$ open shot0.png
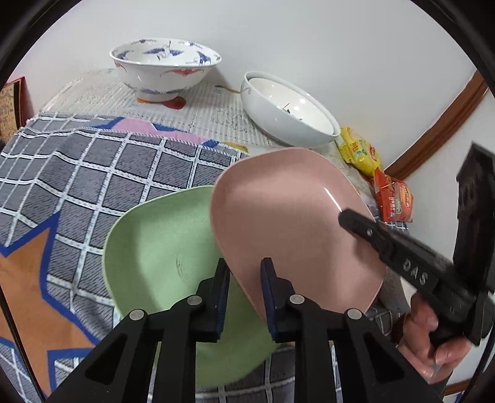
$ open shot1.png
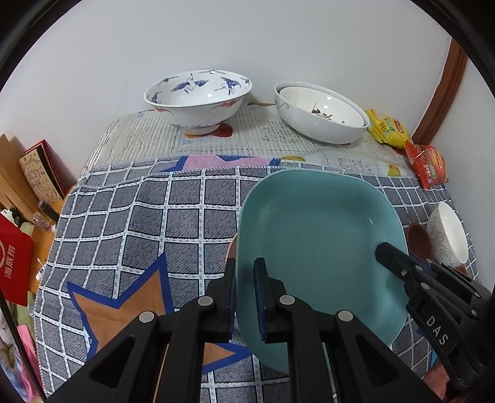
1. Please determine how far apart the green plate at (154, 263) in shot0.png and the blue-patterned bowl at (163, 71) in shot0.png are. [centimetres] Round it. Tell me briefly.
Looks like 22 centimetres.
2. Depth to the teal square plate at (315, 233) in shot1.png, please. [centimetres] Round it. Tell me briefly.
I'd estimate 15 centimetres.
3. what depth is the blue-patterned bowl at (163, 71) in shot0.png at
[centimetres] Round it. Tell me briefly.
The blue-patterned bowl at (163, 71) in shot0.png sits about 17 centimetres away.
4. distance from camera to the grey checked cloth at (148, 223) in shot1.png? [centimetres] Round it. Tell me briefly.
19 centimetres or so.
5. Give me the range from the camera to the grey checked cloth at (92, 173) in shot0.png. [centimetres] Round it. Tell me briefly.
It's about 14 centimetres away.
